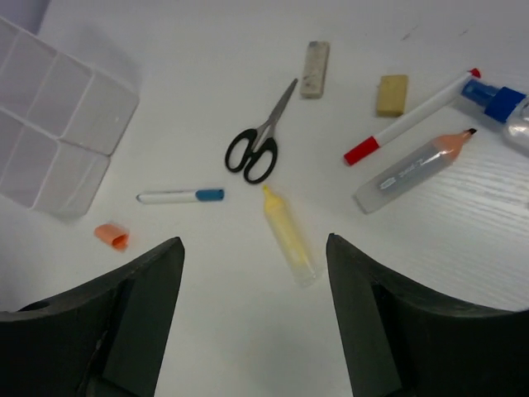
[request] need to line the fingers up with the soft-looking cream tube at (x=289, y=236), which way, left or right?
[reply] right
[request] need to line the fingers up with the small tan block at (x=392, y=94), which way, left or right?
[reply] right
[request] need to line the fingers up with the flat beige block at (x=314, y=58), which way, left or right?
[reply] right
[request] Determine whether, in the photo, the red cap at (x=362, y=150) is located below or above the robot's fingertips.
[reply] above
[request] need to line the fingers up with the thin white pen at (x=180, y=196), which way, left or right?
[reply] left
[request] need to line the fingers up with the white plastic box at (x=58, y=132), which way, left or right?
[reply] left
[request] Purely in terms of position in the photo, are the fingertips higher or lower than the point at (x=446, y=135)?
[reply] lower
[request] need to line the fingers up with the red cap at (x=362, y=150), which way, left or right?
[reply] right
